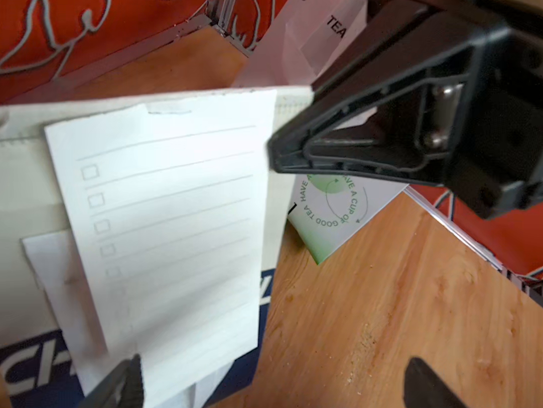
[request] what's the forward distance to the lined receipt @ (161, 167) from the fingertips along the gripper's pointing direction
Use centimeters.
[reply] Approx. 4.7cm.
[request] How far left or right of the fingertips is the lined receipt? Use centimeters.
[reply] Roughly 3.9cm left for the lined receipt.
